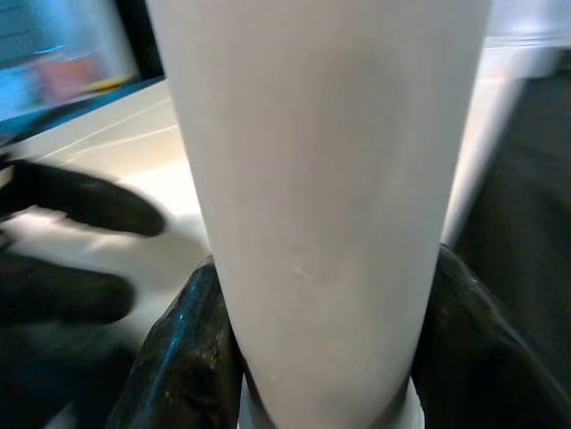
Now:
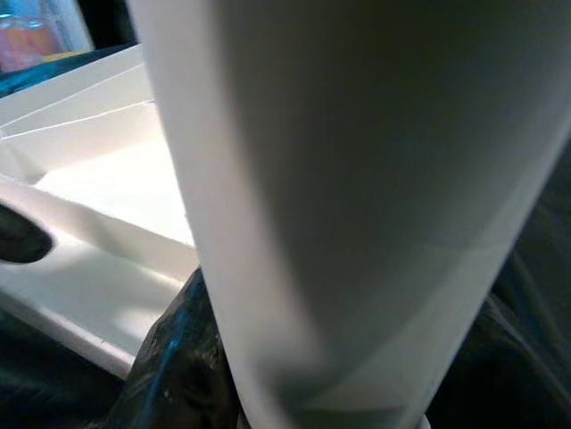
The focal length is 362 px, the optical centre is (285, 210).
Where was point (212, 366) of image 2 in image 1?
on the gripper
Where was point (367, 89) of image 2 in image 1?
out of view
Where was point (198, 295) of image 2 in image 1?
on the gripper
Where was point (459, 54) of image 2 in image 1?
out of view
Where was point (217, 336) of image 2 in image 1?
on the gripper
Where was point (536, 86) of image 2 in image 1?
out of view
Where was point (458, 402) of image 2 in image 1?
on the gripper
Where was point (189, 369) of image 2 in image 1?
on the gripper
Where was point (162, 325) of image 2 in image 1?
on the gripper
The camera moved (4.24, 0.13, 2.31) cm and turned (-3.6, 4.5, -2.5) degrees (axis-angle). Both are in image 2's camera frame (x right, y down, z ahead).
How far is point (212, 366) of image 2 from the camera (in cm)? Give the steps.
Match in image 1: it moves with the camera, so can't triangulate
Estimated depth ≈ 6.0 cm
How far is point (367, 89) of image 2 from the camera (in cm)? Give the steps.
Match in image 1: out of view, so can't triangulate
Estimated depth ≈ 4.4 cm
